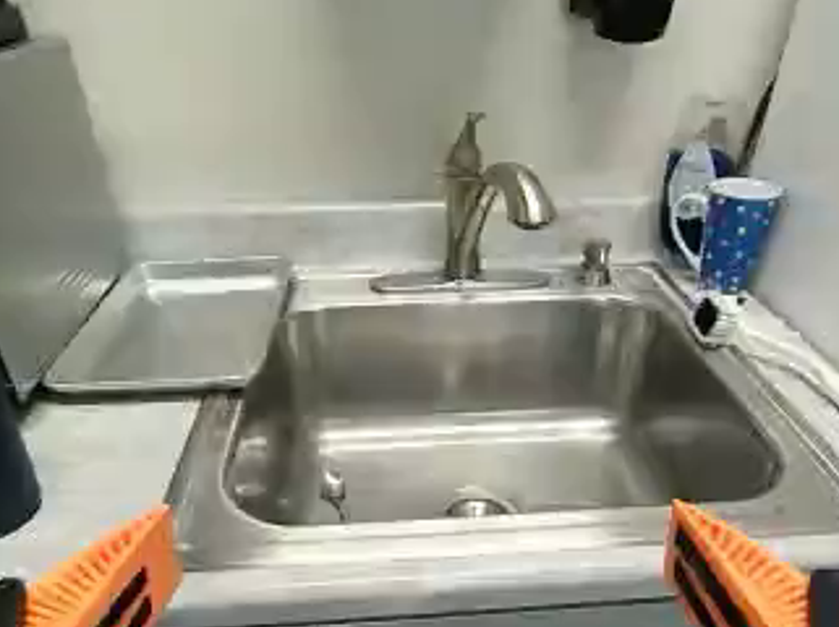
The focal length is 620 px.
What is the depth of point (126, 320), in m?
0.814
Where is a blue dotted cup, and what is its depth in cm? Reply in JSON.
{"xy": [738, 207], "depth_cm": 81.3}
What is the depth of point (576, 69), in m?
0.867
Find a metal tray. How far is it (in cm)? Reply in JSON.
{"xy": [186, 325], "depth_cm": 80.9}
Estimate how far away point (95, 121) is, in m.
0.856
